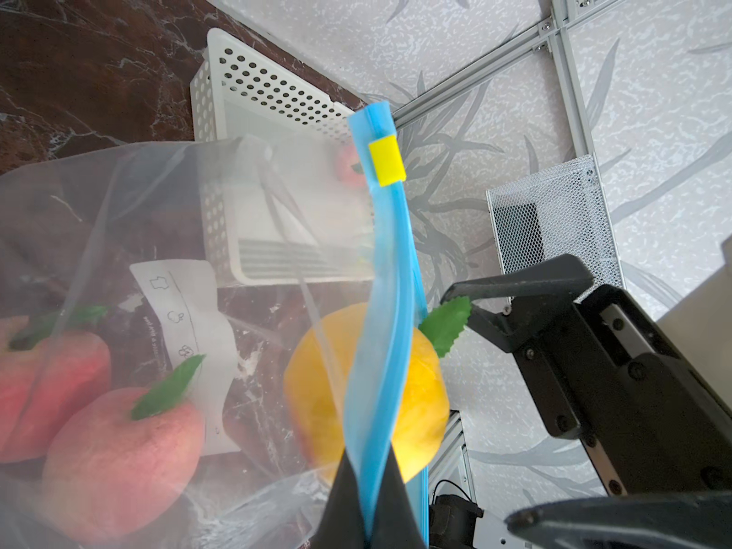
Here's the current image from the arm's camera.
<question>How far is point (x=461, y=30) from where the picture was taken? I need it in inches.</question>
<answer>About 24 in from the camera.</answer>
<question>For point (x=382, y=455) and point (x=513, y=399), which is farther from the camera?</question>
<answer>Point (x=513, y=399).</answer>
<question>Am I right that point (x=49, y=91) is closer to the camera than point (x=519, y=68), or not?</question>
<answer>yes</answer>
